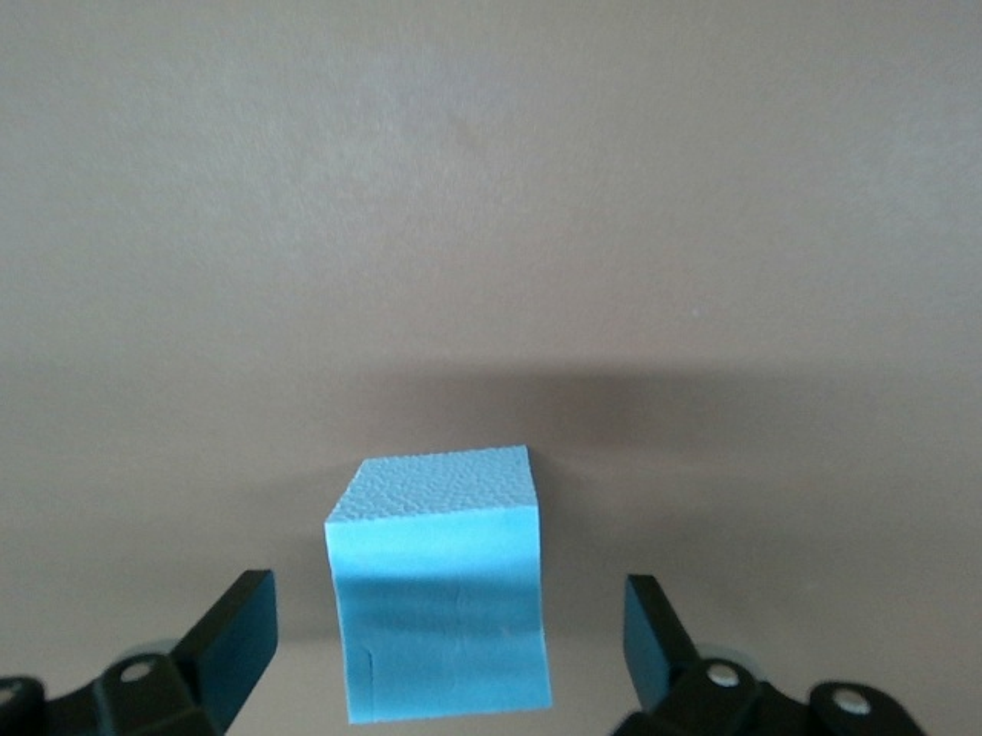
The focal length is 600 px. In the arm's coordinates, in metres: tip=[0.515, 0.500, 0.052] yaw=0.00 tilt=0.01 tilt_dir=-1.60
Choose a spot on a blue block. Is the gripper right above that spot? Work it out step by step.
Blue block: at (441, 606)
Going straight down, the gripper lands at: (455, 586)
Error right in the picture: about -0.004 m
Error up in the picture: about -0.002 m
Picture right, in the arm's axes = (cos(yaw), sin(yaw)) = (cos(0.00), sin(0.00)) = (1.000, 0.000)
Picture up, in the arm's axes = (-sin(yaw), cos(yaw)) = (0.000, 1.000)
Move = error right * picture right + error up * picture up = -0.004 * (1.000, 0.000) + (-0.002) * (0.000, 1.000) = (-0.004, -0.002) m
Goal = tip + move = (0.515, 0.500) + (-0.004, -0.002) = (0.511, 0.498) m
Length of the move = sqrt((-0.004)^2 + (-0.002)^2) = 0.004 m
Lined up (within 0.02 m)? 0.004 < 0.02, so yes
